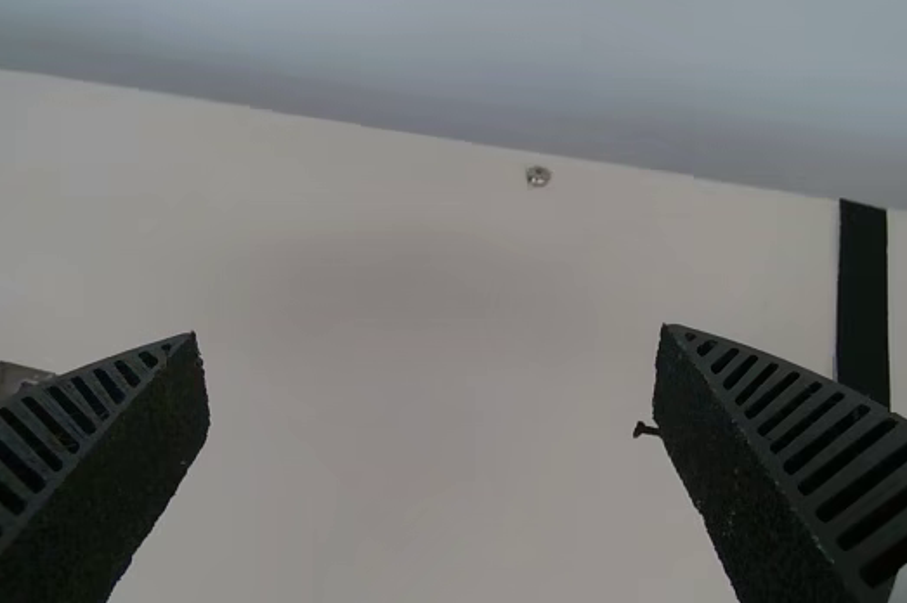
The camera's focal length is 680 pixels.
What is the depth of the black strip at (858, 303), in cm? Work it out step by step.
Real size ≈ 2.5 cm
Edge pixels: (838, 303), (887, 303)
Size in pixels = 887 - 838 = 49 px
Depth = focal length × real size / size in pixels = 680 × 2.5 / 49 = 34.7 cm
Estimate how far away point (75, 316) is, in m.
0.37
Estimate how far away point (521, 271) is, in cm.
36.6
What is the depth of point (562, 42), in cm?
37.8
